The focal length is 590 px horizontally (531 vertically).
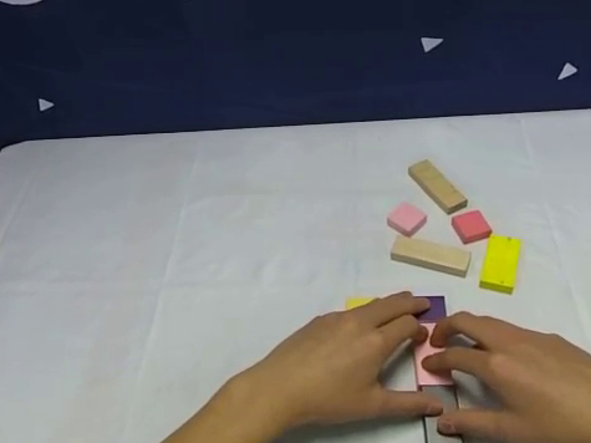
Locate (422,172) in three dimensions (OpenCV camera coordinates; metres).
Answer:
(0.142, -0.061, 0.648)

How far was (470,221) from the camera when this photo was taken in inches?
23.63

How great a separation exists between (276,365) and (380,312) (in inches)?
3.95

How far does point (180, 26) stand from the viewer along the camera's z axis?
0.612m

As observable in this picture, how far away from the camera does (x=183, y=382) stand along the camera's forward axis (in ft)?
1.787

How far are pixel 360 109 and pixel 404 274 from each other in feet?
0.862

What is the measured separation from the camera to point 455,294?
553 millimetres

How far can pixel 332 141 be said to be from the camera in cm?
71.8

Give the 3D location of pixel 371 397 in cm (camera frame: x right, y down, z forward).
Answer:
(5.8, 14.6, 45.5)

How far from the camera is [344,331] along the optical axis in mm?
463

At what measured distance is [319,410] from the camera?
1.456 ft

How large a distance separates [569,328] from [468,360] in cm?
13.5

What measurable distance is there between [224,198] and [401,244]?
0.212 metres

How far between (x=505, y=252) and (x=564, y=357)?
0.166 m

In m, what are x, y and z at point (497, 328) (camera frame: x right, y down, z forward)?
(0.156, 0.091, 0.458)

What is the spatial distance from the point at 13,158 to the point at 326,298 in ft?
1.519

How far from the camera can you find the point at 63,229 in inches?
26.32

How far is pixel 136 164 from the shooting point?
738 mm
